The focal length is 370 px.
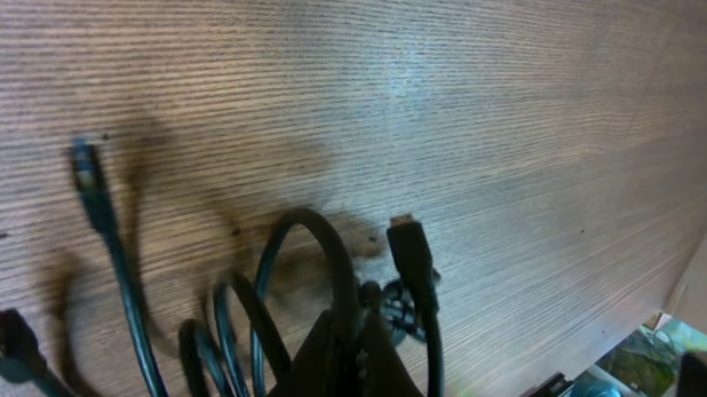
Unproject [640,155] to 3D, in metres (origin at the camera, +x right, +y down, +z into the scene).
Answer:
(0.272, -0.041, 0.350)

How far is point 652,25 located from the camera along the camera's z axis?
26.6 cm

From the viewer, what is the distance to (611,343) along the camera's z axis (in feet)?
2.021

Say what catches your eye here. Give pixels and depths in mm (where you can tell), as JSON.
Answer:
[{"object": "clip plug", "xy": [89, 167], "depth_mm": 117}, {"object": "edge plug", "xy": [6, 335], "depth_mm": 119}, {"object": "black plug", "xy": [407, 248]}]

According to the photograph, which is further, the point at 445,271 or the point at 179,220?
the point at 445,271

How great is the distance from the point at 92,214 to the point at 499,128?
20.4 centimetres

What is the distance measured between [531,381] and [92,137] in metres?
0.520

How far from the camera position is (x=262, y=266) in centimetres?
16.5

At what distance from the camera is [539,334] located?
404mm

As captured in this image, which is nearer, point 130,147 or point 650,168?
point 130,147

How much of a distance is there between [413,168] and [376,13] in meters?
0.078

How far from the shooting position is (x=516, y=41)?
198 millimetres

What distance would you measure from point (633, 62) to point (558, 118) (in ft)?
0.282

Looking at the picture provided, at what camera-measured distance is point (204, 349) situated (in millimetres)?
163

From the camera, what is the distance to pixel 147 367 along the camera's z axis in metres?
0.151

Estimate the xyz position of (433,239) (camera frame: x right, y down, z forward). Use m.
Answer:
(0.049, 0.025, 0.229)

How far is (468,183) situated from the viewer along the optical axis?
0.226 meters

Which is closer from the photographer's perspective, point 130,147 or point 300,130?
point 130,147
